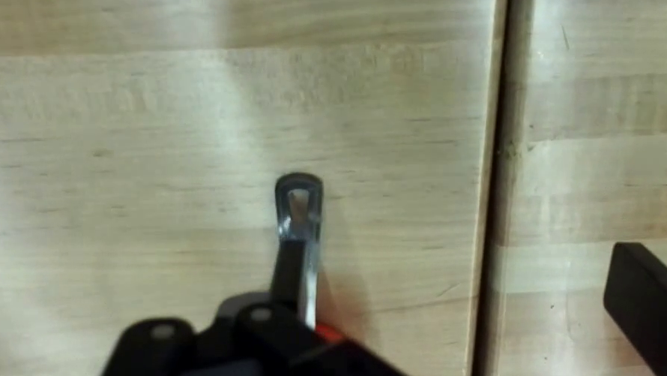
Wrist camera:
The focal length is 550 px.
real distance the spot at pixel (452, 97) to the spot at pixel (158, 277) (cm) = 16
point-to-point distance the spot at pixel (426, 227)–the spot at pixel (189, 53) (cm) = 12
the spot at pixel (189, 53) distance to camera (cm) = 22
